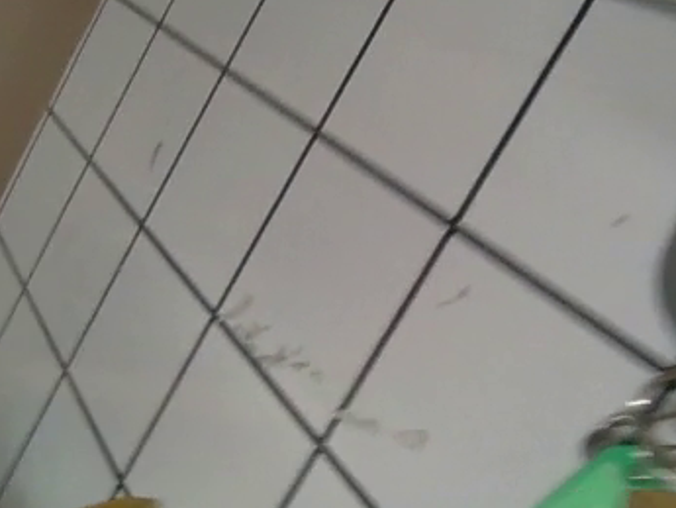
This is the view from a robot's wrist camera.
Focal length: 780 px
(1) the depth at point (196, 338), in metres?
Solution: 0.382m.
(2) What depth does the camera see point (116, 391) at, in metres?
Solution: 0.419m.
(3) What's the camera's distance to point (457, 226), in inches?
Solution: 11.3in.
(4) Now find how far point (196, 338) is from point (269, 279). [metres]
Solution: 0.055m.
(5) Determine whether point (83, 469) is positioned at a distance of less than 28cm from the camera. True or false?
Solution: False.
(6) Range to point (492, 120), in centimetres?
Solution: 28.8cm.
